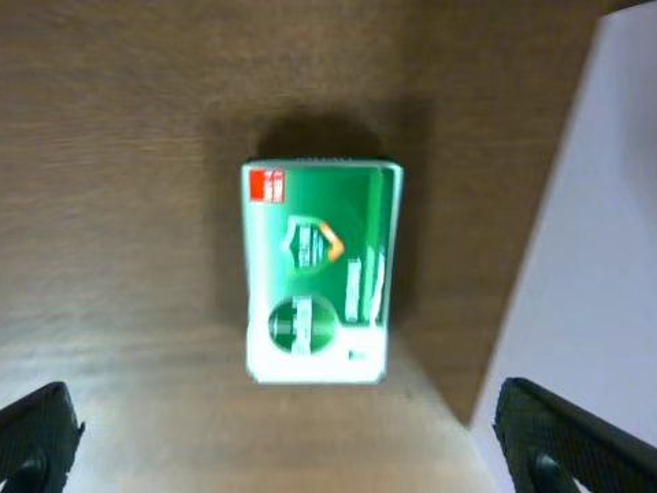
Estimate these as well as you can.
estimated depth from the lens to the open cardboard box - no open cardboard box in view
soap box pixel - 318,269
